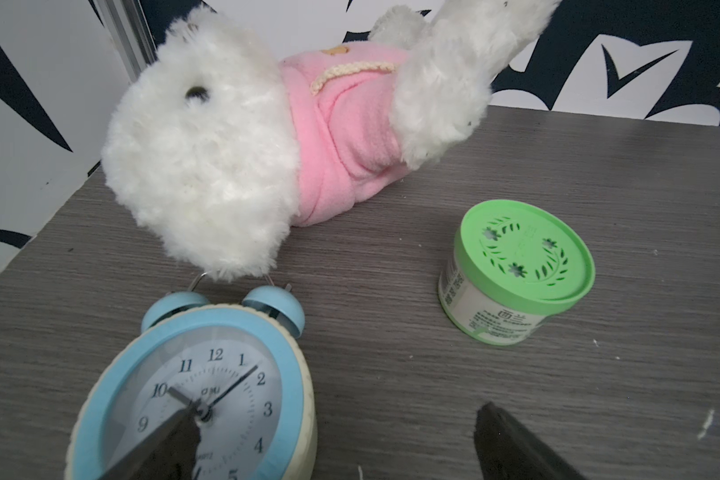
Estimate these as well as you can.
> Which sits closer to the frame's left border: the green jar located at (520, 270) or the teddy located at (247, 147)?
The teddy.
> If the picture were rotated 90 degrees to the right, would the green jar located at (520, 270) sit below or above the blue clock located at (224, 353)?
Below.
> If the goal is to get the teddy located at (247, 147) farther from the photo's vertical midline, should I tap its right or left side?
Right.
